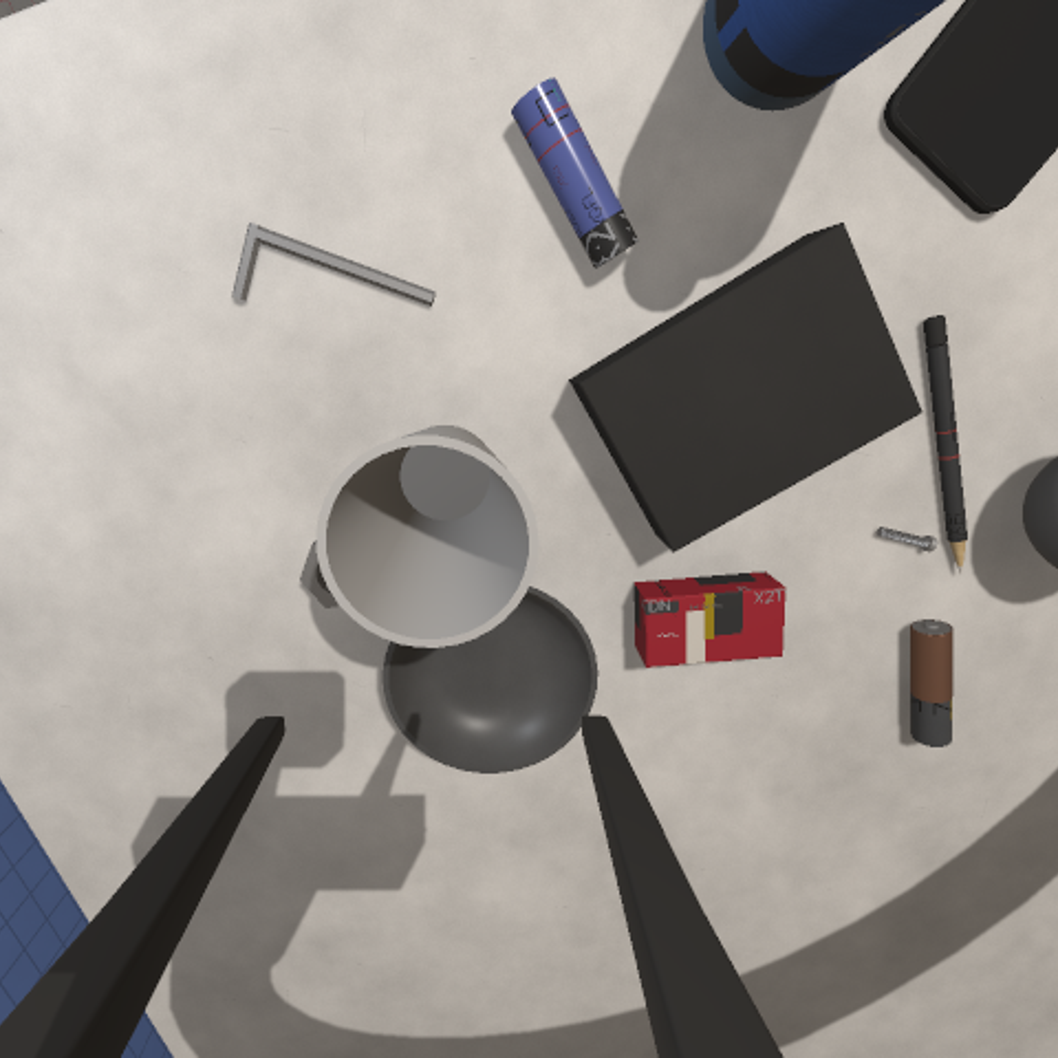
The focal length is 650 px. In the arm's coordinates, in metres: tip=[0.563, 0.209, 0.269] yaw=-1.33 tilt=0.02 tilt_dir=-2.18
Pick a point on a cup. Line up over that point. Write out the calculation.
Cup: at (428, 538)
Spot straight below the gripper: (461, 489)
Offset right in the image: about -0.014 m
Offset up in the image: about -0.016 m
Image right, in the arm's axes = (cos(yaw), sin(yaw)) = (cos(-1.33), sin(-1.33)) = (0.238, -0.971)
Image up, in the arm's axes = (-sin(yaw), cos(yaw)) = (0.971, 0.238)
Move = offset right * image right + offset up * image up = -0.014 * (0.238, -0.971) + (-0.016) * (0.971, 0.238) = (-0.019, 0.010) m
New position = tip + move = (0.563, 0.209) + (-0.019, 0.010) = (0.544, 0.219) m
Length of the move = sqrt((-0.019)^2 + 0.010^2) = 0.021 m
Lined up before the move (within 0.02 m)? 0.021 >= 0.02, so no
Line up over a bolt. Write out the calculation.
Bolt: at (909, 538)
Spot straight below the gripper: (461, 489)
Offset right in the image: about 0.220 m
Offset up in the image: about -0.026 m
Image right, in the arm's axes = (cos(yaw), sin(yaw)) = (cos(-1.33), sin(-1.33)) = (0.238, -0.971)
Image up, in the arm's axes = (-sin(yaw), cos(yaw)) = (0.971, 0.238)
Move = offset right * image right + offset up * image up = 0.220 * (0.238, -0.971) + (-0.026) * (0.971, 0.238) = (0.027, -0.220) m
New position = tip + move = (0.563, 0.209) + (0.027, -0.220) = (0.590, -0.011) m
Length of the move = sqrt(0.027^2 + (-0.220)^2) = 0.222 m
Lined up before the move (within 0.02 m)? 0.222 >= 0.02, so no
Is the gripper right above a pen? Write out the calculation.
Pen: at (946, 435)
Spot straight below the gripper: (461, 489)
Offset right in the image: about 0.228 m
Offset up in the image: about 0.025 m
Image right, in the arm's axes = (cos(yaw), sin(yaw)) = (cos(-1.33), sin(-1.33)) = (0.238, -0.971)
Image up, in the arm's axes = (-sin(yaw), cos(yaw)) = (0.971, 0.238)
Move = offset right * image right + offset up * image up = 0.228 * (0.238, -0.971) + 0.025 * (0.971, 0.238) = (0.079, -0.215) m
New position = tip + move = (0.563, 0.209) + (0.079, -0.215) = (0.642, -0.006) m
Length of the move = sqrt(0.079^2 + (-0.215)^2) = 0.229 m
Lined up (within 0.02 m)? 0.229 >= 0.02, so no
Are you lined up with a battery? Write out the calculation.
Battery: at (574, 173)
Spot straight below the gripper: (461, 489)
Offset right in the image: about 0.048 m
Offset up in the image: about 0.132 m
Image right, in the arm's axes = (cos(yaw), sin(yaw)) = (cos(-1.33), sin(-1.33)) = (0.238, -0.971)
Image up, in the arm's axes = (-sin(yaw), cos(yaw)) = (0.971, 0.238)
Move = offset right * image right + offset up * image up = 0.048 * (0.238, -0.971) + 0.132 * (0.971, 0.238) = (0.140, -0.015) m
New position = tip + move = (0.563, 0.209) + (0.140, -0.015) = (0.703, 0.194) m
Length of the move = sqrt(0.140^2 + (-0.015)^2) = 0.141 m
Lined up (within 0.02 m)? 0.141 >= 0.02, so no
